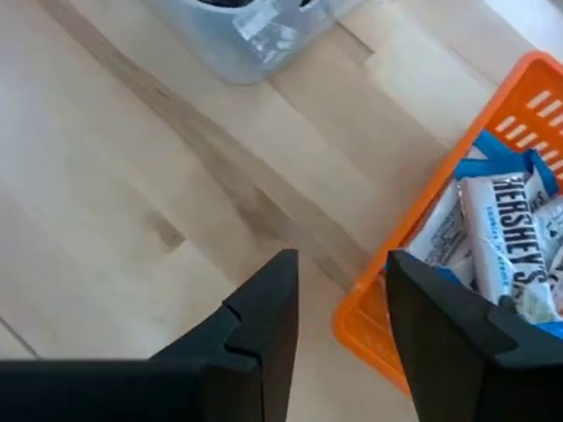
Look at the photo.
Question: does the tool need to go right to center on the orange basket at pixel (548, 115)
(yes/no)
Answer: Yes

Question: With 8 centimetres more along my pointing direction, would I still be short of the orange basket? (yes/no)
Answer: Yes

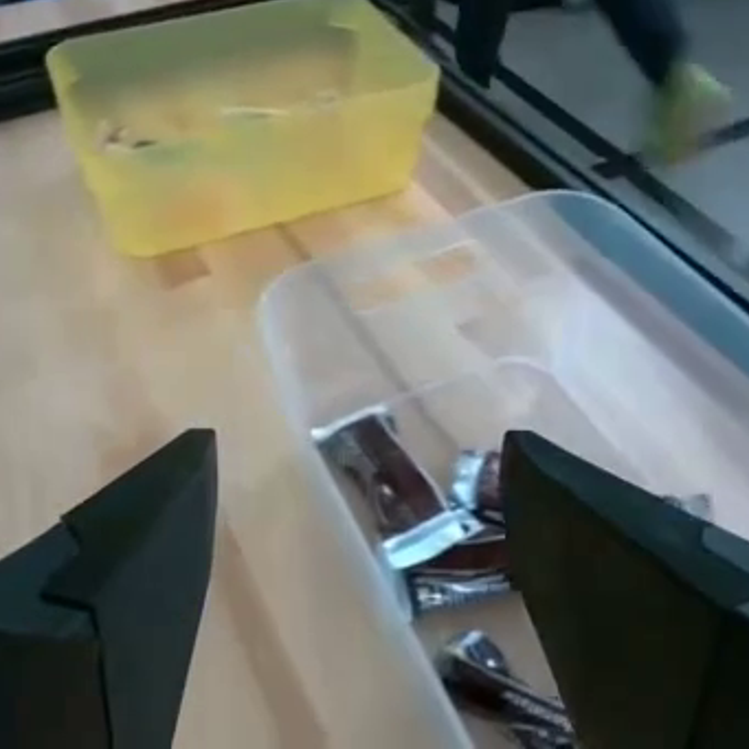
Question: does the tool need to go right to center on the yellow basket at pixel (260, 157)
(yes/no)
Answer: No

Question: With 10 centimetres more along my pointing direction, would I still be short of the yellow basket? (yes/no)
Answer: Yes

